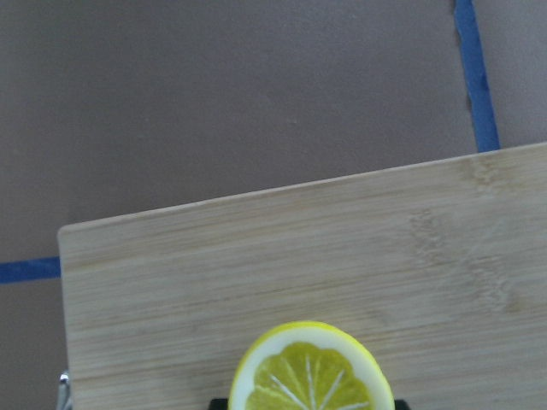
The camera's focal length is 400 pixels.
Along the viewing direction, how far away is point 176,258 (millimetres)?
~171 mm

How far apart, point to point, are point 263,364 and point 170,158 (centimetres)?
~10.9 cm

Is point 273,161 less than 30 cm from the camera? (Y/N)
Y

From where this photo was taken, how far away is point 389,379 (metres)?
~0.160 m

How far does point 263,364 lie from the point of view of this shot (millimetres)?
~131 mm

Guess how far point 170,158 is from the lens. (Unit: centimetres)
~19.4 cm

